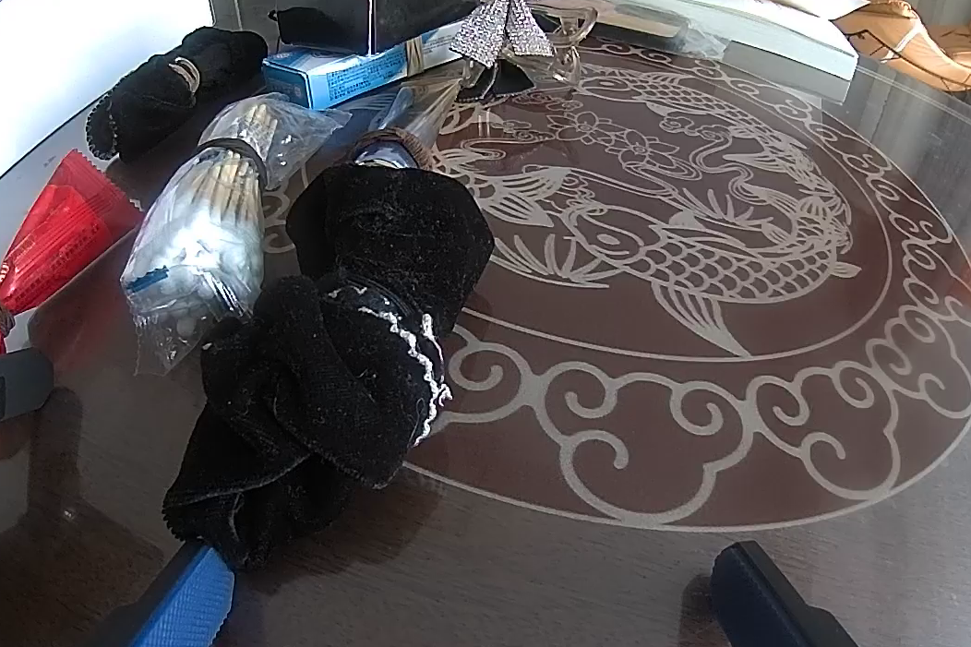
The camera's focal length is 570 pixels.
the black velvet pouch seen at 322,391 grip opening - 4 centimetres
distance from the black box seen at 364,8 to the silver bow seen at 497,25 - 6 centimetres
